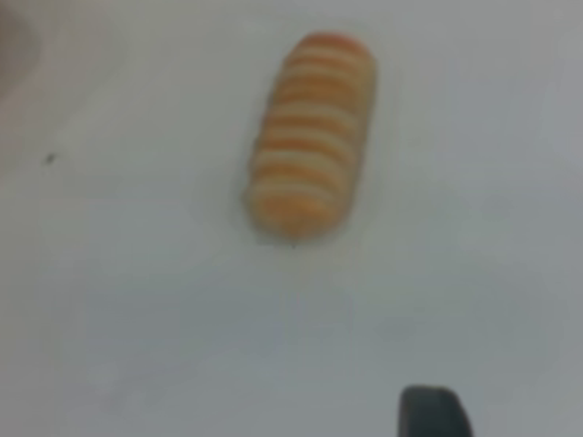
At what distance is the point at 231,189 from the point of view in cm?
54.2

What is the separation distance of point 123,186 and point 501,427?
0.261 meters

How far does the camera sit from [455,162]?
547mm

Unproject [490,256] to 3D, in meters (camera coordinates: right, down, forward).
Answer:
(0.113, 0.022, 0.511)

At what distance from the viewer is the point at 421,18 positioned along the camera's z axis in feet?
2.011

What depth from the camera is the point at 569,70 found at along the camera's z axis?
0.583m

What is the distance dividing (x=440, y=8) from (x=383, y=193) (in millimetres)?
160

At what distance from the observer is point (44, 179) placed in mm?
551

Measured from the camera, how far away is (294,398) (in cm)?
46.9

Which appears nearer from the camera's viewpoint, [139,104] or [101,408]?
[101,408]

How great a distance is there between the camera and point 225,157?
555mm

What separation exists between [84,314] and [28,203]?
0.286 ft

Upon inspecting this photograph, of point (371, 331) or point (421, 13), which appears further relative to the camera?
point (421, 13)

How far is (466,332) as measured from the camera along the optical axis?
0.486 meters

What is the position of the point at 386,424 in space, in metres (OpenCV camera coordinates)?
(0.049, 0.107, 0.460)

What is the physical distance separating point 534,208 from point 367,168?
0.329 feet

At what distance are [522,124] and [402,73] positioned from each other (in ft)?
0.275

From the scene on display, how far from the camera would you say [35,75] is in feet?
1.958

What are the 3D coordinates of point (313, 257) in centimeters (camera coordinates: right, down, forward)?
(1.3, 2.3, 51.5)

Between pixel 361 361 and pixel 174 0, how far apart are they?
0.302 metres

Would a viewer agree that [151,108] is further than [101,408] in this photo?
Yes
